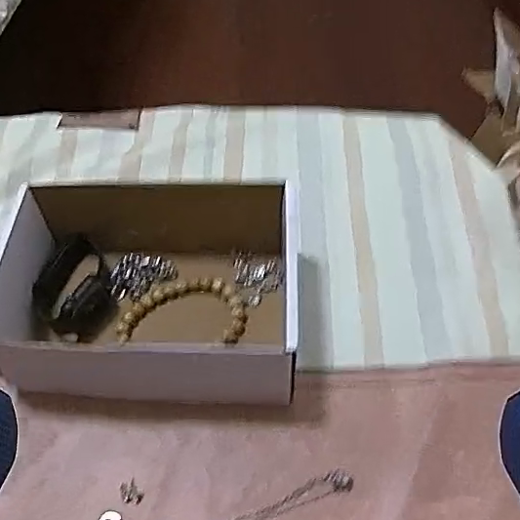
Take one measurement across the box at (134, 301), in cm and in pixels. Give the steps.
Physical span ~ 13.7 cm
Edge pixels: (134, 184), (134, 399)
Span in the image = 399 - 184 = 215 px
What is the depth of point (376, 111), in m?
1.226
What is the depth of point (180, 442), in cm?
33.8
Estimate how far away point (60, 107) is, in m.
1.257
